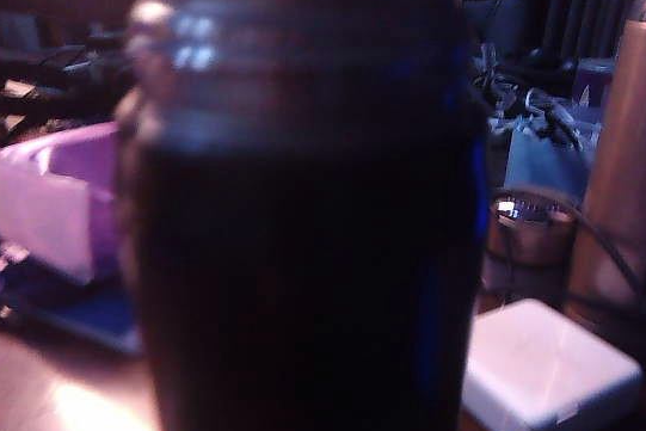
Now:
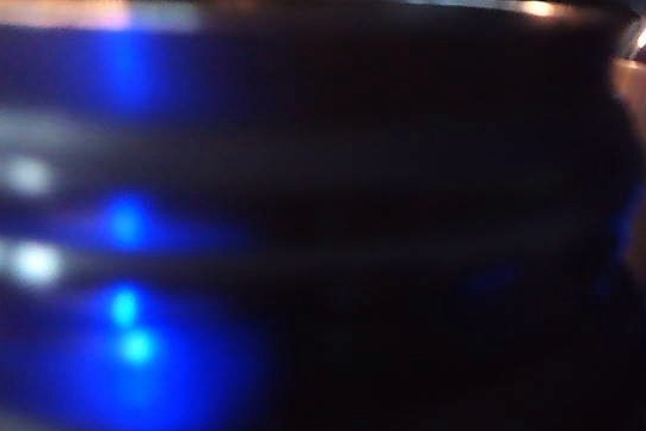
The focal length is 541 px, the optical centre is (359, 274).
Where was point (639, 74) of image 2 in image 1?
out of view
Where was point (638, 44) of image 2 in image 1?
out of view
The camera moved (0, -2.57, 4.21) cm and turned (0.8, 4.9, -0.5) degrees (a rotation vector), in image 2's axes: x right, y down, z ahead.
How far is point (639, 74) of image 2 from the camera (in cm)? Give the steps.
In image 1: out of view, so can't triangulate
Depth ≈ 22.6 cm
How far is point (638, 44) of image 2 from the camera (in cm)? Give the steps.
In image 1: out of view, so can't triangulate
Depth ≈ 22.8 cm
